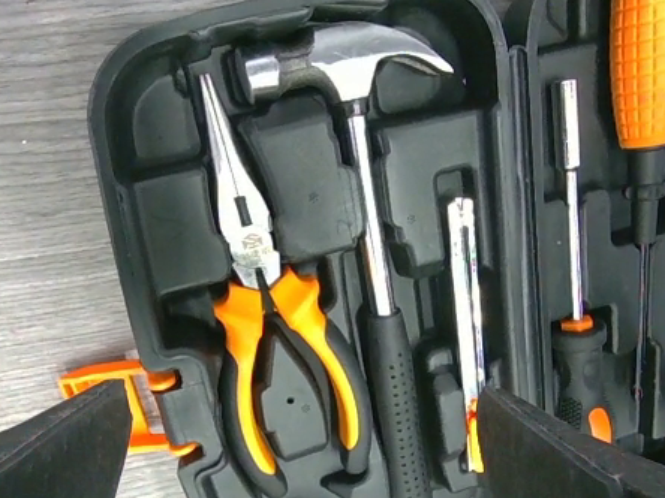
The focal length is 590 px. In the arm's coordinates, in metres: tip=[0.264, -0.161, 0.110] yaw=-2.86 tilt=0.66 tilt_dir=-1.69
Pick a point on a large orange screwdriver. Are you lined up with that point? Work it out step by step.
Large orange screwdriver: at (647, 12)
Where the gripper would land if lowered vertically: (247, 321)
Error right in the picture ≈ 0.150 m
Error up in the picture ≈ 0.111 m
Picture right, in the arm's axes = (cos(yaw), sin(yaw)) = (cos(-2.86), sin(-2.86)) = (-0.961, -0.278)
Picture up, in the arm's axes = (-sin(yaw), cos(yaw)) = (0.278, -0.961)
Move = error right * picture right + error up * picture up = 0.150 * (-0.961, -0.278) + 0.111 * (0.278, -0.961) = (-0.113, -0.148) m
New position = tip + move = (0.264, -0.161) + (-0.113, -0.148) = (0.151, -0.309) m
Distance to move = sqrt((-0.113)^2 + (-0.148)^2) = 0.186 m
Lined up (within 0.02 m)? 0.186 >= 0.02, so no
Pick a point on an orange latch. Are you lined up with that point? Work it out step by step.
Orange latch: at (146, 441)
Where the gripper would land if lowered vertically: (247, 321)
Error right in the picture ≈ -0.039 m
Error up in the picture ≈ -0.055 m
Picture right, in the arm's axes = (cos(yaw), sin(yaw)) = (cos(-2.86), sin(-2.86)) = (-0.961, -0.278)
Picture up, in the arm's axes = (-sin(yaw), cos(yaw)) = (0.278, -0.961)
Move = error right * picture right + error up * picture up = -0.039 * (-0.961, -0.278) + (-0.055) * (0.278, -0.961) = (0.022, 0.064) m
New position = tip + move = (0.264, -0.161) + (0.022, 0.064) = (0.286, -0.097) m
Distance to move = sqrt(0.022^2 + 0.064^2) = 0.068 m
Lined up (within 0.02 m)? 0.068 >= 0.02, so no
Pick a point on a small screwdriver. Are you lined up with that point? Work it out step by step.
Small screwdriver: at (577, 340)
Where the gripper would land if lowered vertically: (247, 321)
Error right in the picture ≈ 0.142 m
Error up in the picture ≈ -0.017 m
Picture right, in the arm's axes = (cos(yaw), sin(yaw)) = (cos(-2.86), sin(-2.86)) = (-0.961, -0.278)
Picture up, in the arm's axes = (-sin(yaw), cos(yaw)) = (0.278, -0.961)
Move = error right * picture right + error up * picture up = 0.142 * (-0.961, -0.278) + (-0.017) * (0.278, -0.961) = (-0.141, -0.023) m
New position = tip + move = (0.264, -0.161) + (-0.141, -0.023) = (0.123, -0.184) m
Distance to move = sqrt((-0.141)^2 + (-0.023)^2) = 0.143 m
Lined up (within 0.02 m)? 0.143 >= 0.02, so no
